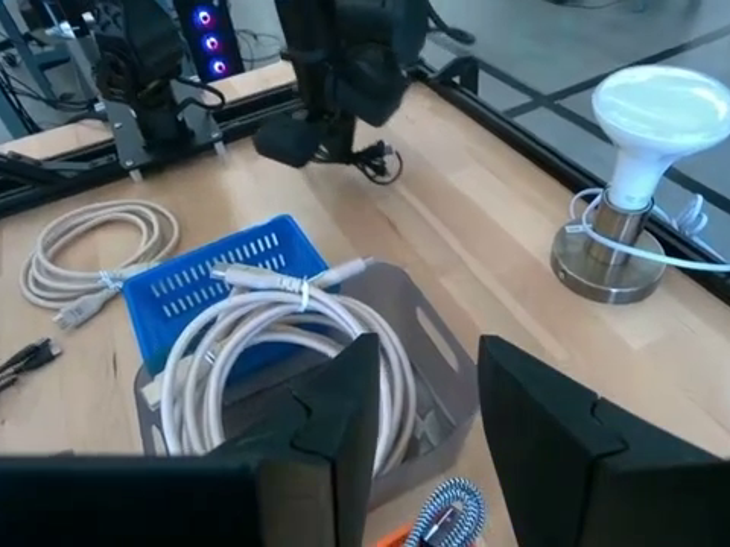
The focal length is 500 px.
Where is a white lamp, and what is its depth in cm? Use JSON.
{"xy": [668, 113], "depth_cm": 33.2}
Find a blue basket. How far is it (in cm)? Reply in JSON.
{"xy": [171, 290], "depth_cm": 43.2}
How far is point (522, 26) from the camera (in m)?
2.934
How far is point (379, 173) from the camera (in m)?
0.578
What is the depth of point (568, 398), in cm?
7.5
